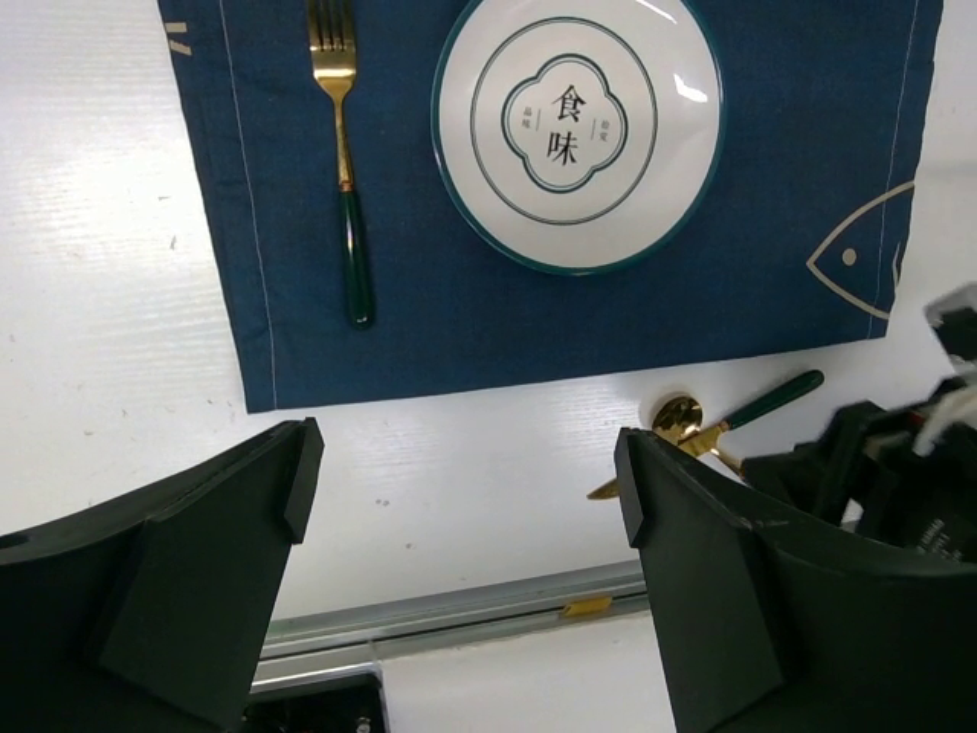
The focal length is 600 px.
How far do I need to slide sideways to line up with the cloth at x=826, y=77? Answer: Right: 8.7in
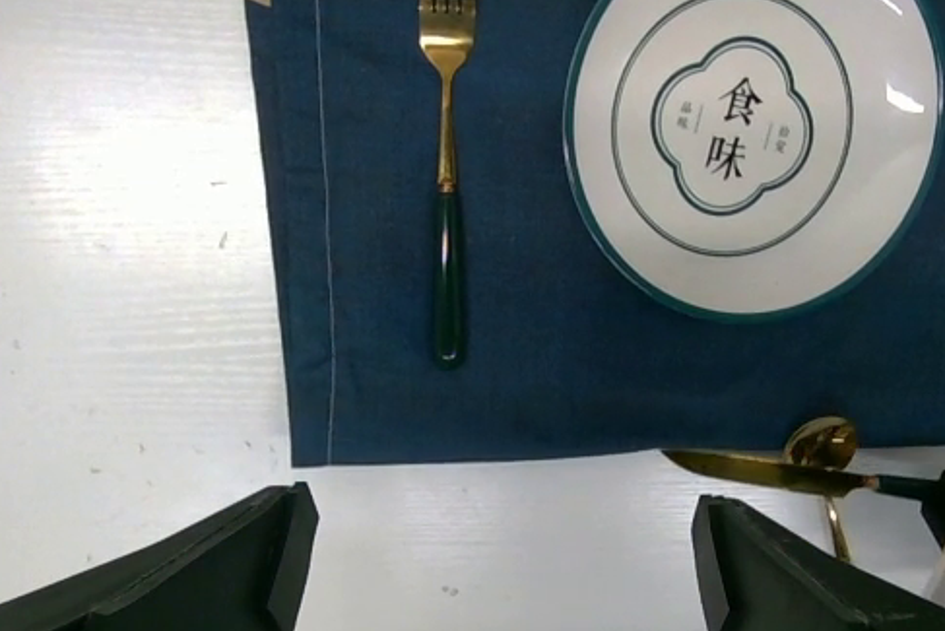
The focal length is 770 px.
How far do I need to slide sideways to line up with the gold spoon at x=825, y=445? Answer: Right: 6.4in
